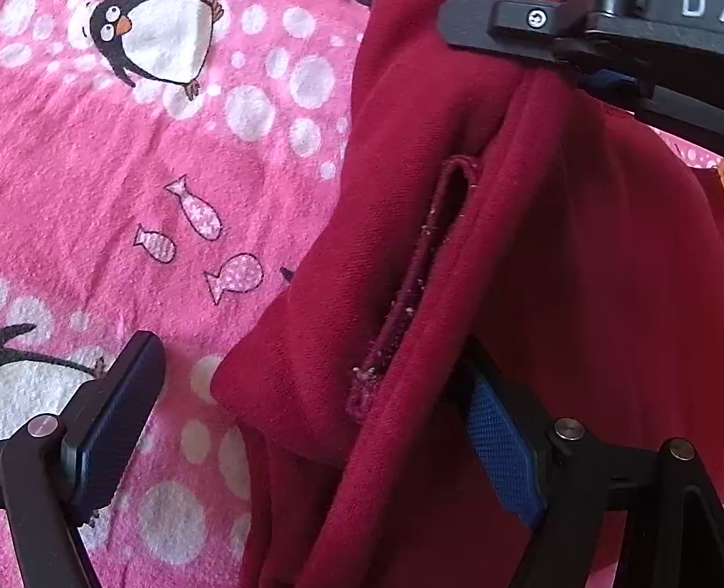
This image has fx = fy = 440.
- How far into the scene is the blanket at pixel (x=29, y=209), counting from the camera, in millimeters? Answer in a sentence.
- The camera is separated from the blanket at pixel (x=29, y=209) by 98 millimeters.
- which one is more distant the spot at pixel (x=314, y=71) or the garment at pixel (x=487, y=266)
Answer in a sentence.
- Measured from the camera, the farther of the spot at pixel (x=314, y=71) and the garment at pixel (x=487, y=266) is the spot at pixel (x=314, y=71).
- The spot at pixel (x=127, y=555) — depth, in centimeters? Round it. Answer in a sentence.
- Along the camera's viewing axis, the spot at pixel (x=127, y=555) is 9 centimeters out.
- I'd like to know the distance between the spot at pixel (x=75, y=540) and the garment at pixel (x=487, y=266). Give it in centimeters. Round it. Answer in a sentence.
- In the real scene, the spot at pixel (x=75, y=540) and the garment at pixel (x=487, y=266) are separated by 9 centimeters, point to point.
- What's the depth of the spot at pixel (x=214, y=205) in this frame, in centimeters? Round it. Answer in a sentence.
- From where the picture was taken, the spot at pixel (x=214, y=205) is about 13 centimeters away.
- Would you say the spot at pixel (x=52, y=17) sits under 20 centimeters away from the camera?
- Yes
